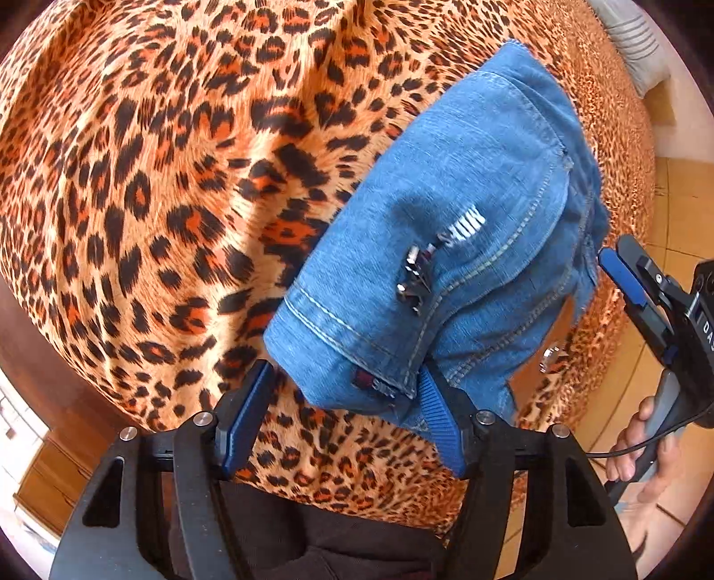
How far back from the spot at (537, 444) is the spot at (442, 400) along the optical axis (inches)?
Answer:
Roughly 1.0 inches
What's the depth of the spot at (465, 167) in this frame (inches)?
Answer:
Roughly 3.7 inches
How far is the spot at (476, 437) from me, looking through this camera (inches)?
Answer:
Roughly 2.6 inches
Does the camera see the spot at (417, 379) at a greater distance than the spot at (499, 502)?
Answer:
Yes
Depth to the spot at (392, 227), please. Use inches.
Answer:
Roughly 3.9 inches
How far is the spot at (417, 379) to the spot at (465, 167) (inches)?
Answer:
Roughly 3.5 inches
